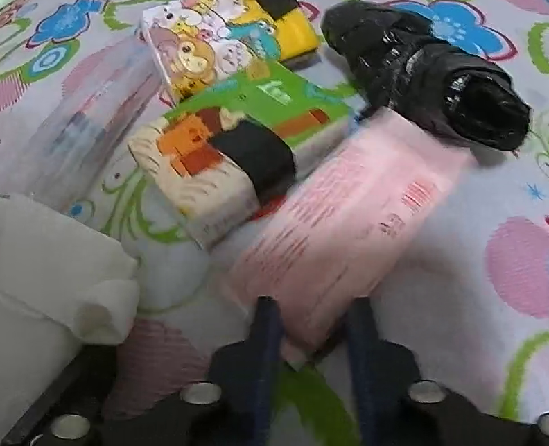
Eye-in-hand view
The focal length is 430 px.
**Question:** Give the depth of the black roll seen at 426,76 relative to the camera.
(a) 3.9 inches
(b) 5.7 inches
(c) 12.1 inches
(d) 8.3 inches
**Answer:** b

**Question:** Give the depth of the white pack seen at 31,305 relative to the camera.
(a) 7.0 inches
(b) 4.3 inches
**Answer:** b

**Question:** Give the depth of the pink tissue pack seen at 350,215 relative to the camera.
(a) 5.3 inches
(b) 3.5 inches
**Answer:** a

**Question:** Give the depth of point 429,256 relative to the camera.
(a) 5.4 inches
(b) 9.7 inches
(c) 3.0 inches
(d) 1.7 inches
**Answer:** a

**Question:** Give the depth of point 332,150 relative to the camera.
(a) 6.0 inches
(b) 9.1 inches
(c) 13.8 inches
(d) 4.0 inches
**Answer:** a

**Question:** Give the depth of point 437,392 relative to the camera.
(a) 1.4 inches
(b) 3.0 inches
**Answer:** b

